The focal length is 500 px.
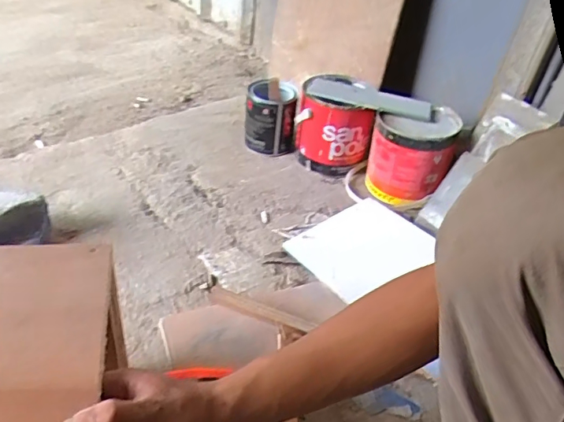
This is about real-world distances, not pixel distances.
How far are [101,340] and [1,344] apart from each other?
0.246ft

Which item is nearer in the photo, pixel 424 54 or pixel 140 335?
pixel 140 335

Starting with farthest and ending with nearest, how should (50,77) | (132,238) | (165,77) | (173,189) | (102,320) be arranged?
(165,77), (50,77), (173,189), (132,238), (102,320)

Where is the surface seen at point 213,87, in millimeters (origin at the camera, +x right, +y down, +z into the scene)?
(-199, -356, 1431)

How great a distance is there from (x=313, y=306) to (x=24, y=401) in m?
0.42

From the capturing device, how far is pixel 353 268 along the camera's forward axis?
0.79 meters

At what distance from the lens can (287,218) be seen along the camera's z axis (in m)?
0.91

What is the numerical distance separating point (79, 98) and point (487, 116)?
3.113 feet

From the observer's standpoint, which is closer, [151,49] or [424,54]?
[424,54]

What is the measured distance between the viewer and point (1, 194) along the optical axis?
2.456ft

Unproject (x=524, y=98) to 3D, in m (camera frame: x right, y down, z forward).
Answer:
(0.449, -0.210, 0.918)

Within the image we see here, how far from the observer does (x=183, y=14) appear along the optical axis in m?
2.04

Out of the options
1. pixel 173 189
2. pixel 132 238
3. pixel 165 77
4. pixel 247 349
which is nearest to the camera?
pixel 247 349

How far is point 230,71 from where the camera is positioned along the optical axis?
1576 mm

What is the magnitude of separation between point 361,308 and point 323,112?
59.3 centimetres

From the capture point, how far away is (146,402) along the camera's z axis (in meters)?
0.37

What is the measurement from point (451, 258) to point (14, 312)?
0.36 metres

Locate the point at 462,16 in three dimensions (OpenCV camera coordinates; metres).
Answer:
(0.384, -0.412, 1.052)

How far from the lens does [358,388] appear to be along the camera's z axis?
1.452 feet

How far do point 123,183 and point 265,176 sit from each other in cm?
27.8

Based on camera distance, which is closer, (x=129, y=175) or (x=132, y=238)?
(x=132, y=238)

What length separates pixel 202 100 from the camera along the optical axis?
4.376ft

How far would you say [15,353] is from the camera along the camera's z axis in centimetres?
38.8
